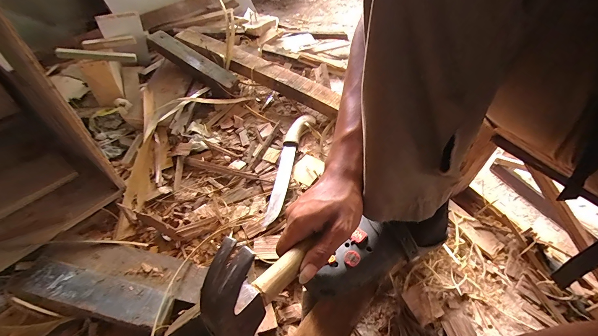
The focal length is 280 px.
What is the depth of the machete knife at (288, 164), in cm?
65.9
